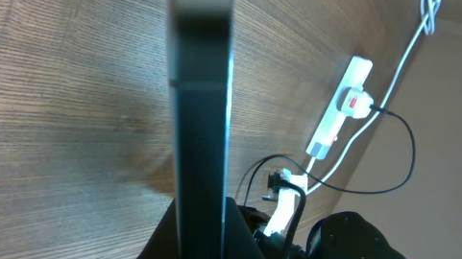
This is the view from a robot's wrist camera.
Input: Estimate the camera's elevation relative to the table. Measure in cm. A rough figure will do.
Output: 22
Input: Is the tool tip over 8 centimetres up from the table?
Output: yes
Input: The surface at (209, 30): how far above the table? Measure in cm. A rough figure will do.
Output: 19
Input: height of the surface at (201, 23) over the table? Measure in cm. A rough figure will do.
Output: 19
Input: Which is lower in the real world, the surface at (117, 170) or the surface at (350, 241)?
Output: surface at (117, 170)
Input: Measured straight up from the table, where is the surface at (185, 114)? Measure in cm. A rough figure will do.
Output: 19
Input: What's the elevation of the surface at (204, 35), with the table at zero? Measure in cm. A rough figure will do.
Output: 19
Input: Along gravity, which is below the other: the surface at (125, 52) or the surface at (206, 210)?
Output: surface at (125, 52)
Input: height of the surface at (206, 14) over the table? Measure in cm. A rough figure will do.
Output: 19
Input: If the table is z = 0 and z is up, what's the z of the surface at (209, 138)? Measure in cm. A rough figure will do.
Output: 19
